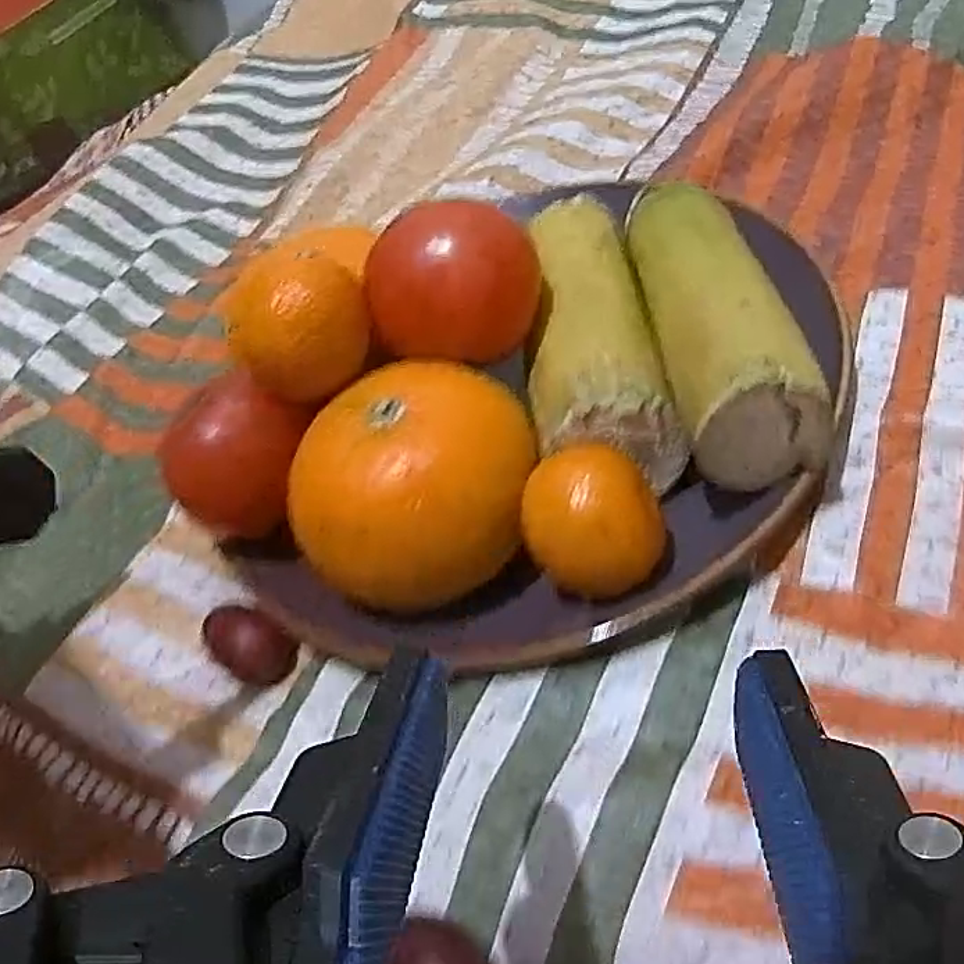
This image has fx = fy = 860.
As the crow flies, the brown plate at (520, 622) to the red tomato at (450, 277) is 9 centimeters.
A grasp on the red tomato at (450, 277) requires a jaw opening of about 5 centimeters.
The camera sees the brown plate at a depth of 20 centimeters.
